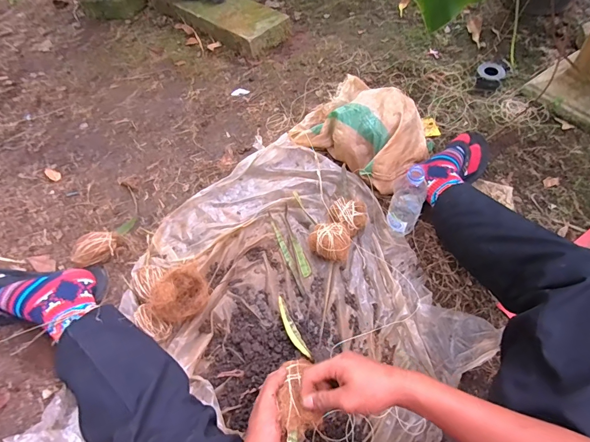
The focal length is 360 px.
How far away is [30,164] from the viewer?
1098 millimetres

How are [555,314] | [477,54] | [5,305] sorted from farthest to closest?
[477,54], [5,305], [555,314]

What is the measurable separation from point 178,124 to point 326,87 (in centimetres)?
48.5

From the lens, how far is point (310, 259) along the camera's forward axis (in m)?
0.828

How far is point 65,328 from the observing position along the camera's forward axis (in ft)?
2.333

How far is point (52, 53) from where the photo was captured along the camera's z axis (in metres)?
1.438

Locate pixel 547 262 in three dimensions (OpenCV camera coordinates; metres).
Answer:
(0.366, 0.060, 0.479)

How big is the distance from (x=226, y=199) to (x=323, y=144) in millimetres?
294

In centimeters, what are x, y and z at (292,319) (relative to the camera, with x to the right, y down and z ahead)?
(-0.2, 20.5, 74.8)

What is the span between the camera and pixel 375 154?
2.846 feet

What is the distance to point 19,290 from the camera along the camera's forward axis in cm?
76.1

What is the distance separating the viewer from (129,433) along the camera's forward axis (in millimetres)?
508

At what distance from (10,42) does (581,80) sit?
2.025 metres

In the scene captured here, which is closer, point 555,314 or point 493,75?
point 555,314

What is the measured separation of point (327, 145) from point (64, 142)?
2.606ft

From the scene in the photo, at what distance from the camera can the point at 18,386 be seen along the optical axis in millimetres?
748

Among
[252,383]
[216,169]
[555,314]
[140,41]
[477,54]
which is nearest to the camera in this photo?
[555,314]

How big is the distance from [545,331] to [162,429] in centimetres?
53.0

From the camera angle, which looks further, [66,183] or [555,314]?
[66,183]

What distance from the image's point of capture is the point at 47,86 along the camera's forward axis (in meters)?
1.319

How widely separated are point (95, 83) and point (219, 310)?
0.999 m

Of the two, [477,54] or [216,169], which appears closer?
[216,169]

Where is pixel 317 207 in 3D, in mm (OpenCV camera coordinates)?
(60, -35, 905)
